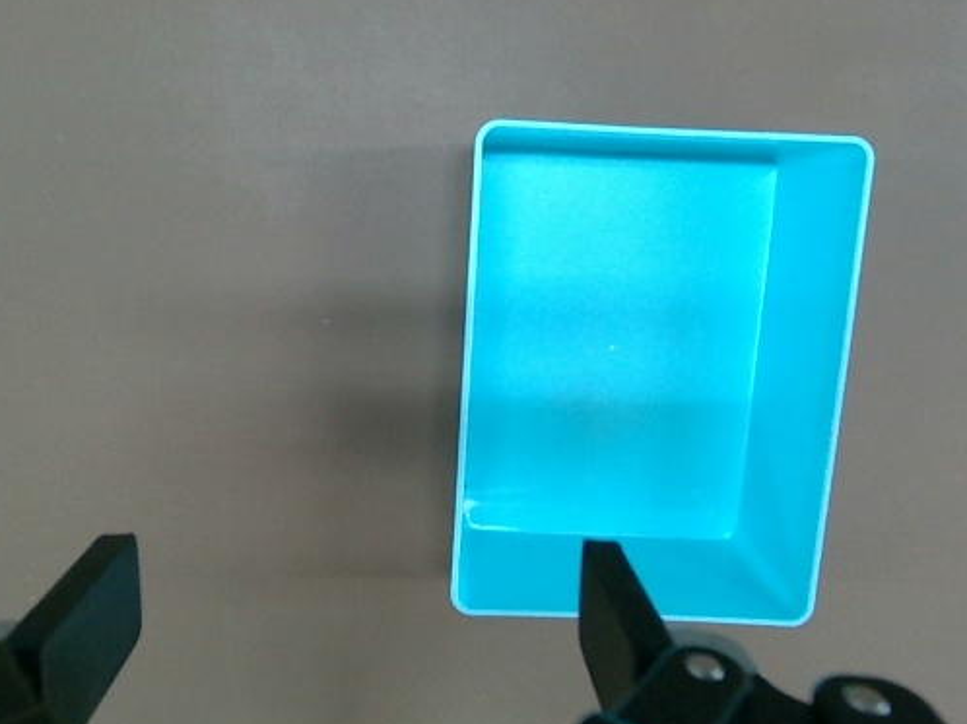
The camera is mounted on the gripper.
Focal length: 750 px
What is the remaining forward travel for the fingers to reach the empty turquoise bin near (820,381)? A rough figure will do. Something like 32 centimeters.
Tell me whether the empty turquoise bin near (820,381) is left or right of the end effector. Hmm, right.
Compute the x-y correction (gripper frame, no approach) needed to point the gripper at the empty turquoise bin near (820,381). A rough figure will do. It's 28 centimeters to the right and 4 centimeters down.
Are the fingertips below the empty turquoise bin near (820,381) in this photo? Yes.
